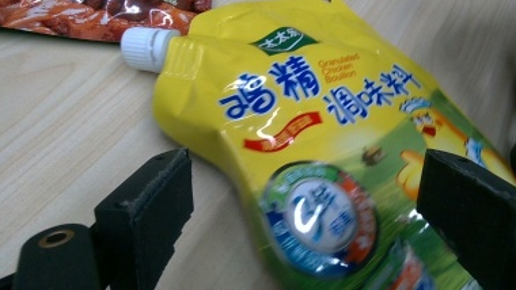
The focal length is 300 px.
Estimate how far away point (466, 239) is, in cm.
7.4
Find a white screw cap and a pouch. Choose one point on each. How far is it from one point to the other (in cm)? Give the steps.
White screw cap: at (147, 48), depth ≈ 13.6 cm
Pouch: at (318, 138), depth ≈ 12.0 cm
Gap in the image plane ≈ 8.8 cm
Depth gap = 13.6 − 12.0 = 1.6 cm
Total distance = √(gap in the image plane² + depth gap²) = √(8.8² + 1.6²) = 8.9 cm
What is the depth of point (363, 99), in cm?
13.3
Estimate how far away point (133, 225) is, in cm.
6.1
